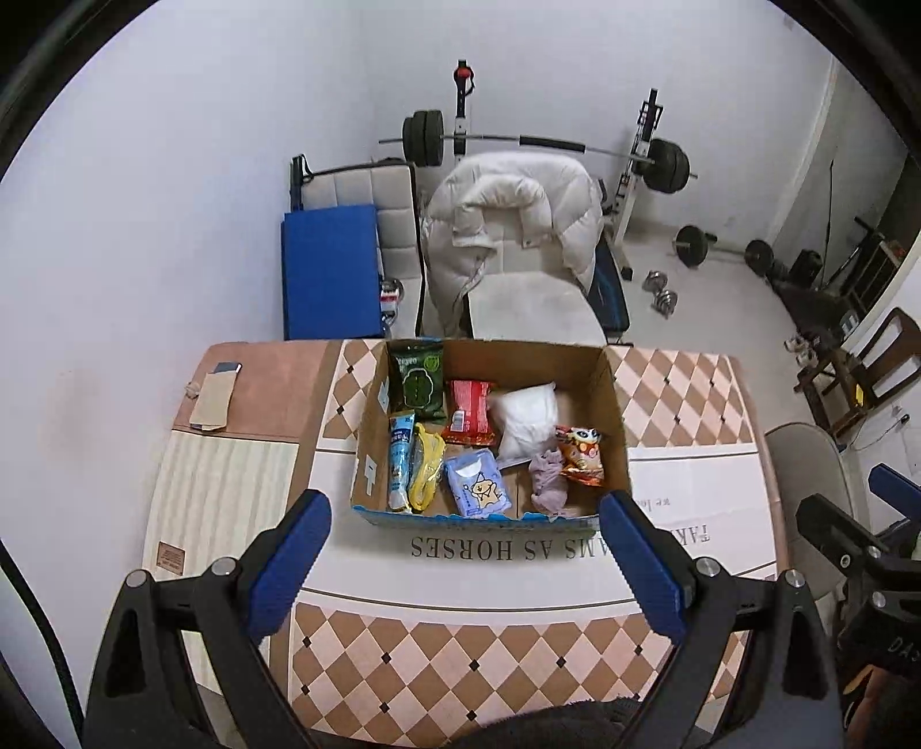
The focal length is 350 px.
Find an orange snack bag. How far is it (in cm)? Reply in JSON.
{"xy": [582, 453], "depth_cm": 42.0}
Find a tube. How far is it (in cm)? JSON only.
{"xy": [399, 461], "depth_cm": 47.4}
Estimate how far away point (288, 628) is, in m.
0.369
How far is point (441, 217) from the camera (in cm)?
95.4
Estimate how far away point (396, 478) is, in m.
0.463
